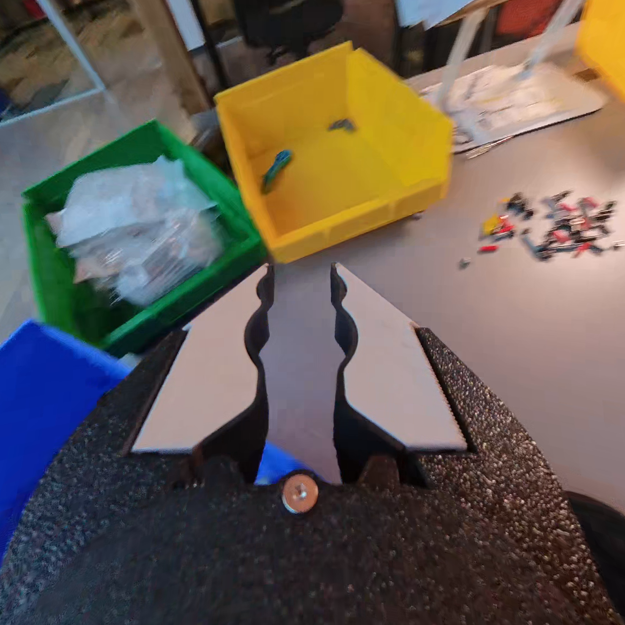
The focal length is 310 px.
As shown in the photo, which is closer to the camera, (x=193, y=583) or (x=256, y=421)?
(x=193, y=583)

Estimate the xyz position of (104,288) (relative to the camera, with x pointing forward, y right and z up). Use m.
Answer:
(0.347, -0.239, 0.029)

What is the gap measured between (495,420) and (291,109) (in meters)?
0.543

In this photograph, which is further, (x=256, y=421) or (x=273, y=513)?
(x=256, y=421)

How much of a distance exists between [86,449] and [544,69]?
27.54 inches

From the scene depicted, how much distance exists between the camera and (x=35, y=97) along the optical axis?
3.326 meters

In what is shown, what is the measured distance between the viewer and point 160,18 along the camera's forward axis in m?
1.754

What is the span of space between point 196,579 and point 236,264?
0.316 meters

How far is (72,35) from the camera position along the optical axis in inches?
104.59

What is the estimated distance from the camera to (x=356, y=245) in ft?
1.219

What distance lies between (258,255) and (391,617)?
33.6 cm

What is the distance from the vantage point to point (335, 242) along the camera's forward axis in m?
0.357

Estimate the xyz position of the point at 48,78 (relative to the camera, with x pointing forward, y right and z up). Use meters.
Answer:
(3.591, -3.252, 2.897)

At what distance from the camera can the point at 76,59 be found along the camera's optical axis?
3.750 metres

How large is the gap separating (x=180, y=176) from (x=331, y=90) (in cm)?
27.7

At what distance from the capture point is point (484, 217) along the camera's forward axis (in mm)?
353

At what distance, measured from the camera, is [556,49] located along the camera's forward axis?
492 millimetres

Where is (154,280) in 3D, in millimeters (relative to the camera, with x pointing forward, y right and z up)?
(292, -153, 32)

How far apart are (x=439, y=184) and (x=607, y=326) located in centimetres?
20.0

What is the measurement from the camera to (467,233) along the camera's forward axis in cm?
34.7

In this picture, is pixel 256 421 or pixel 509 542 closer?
pixel 509 542
